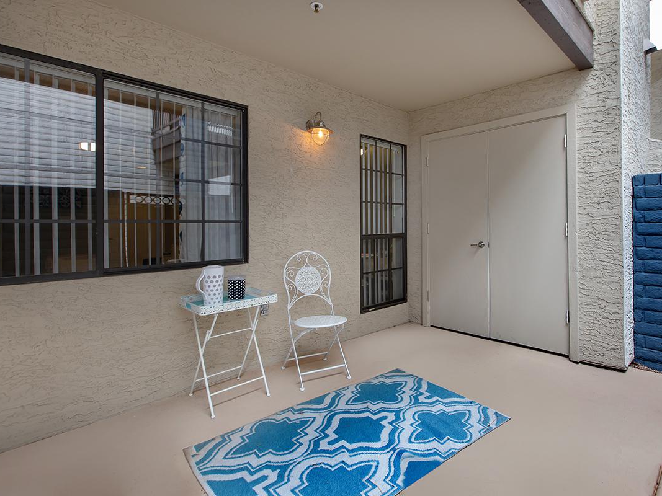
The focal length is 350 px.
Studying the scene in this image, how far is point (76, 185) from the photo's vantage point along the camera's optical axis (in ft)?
7.69

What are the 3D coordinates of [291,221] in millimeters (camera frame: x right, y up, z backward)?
(-374, 258, -3362)

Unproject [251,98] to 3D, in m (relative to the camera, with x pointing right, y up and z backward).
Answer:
(-0.69, 1.31, -3.08)

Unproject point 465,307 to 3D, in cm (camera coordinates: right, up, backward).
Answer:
(159, -70, -404)

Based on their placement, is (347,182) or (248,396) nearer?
(248,396)

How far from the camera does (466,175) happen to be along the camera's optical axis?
3.96 meters

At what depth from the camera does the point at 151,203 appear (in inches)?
104

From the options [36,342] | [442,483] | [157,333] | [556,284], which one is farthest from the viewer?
[556,284]

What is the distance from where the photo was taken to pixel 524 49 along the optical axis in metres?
2.84

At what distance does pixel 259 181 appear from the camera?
3125mm

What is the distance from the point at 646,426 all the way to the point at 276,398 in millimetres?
2440

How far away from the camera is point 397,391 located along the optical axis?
2.66 m

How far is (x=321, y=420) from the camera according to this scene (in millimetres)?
2289

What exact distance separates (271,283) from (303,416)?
1.26 meters

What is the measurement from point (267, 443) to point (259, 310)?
1252 mm

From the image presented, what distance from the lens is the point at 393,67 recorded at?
321cm

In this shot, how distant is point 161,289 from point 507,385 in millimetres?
2763

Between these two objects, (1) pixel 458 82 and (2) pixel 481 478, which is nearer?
(2) pixel 481 478

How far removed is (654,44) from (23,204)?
5.85 metres

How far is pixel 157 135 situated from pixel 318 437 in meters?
2.40

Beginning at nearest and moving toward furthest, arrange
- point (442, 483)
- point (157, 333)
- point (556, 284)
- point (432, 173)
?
point (442, 483)
point (157, 333)
point (556, 284)
point (432, 173)

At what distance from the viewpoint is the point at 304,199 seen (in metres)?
3.46

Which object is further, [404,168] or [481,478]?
[404,168]
